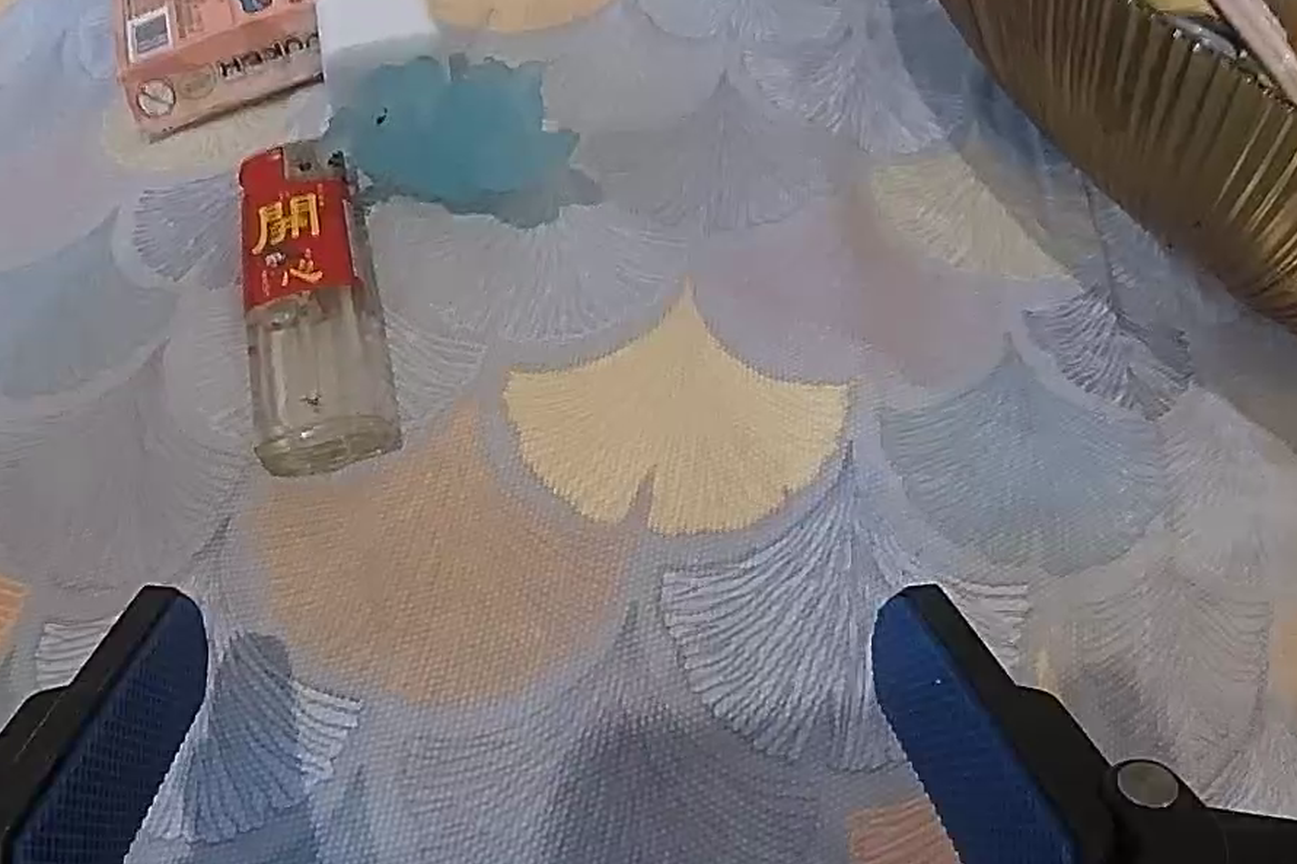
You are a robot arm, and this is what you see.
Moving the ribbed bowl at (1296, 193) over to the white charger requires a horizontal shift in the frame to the left.
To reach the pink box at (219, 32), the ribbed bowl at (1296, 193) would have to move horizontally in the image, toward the left.
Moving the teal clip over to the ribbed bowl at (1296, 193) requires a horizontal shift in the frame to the right.
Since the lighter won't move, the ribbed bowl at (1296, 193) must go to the left in the image to meet it.
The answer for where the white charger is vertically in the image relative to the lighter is up.
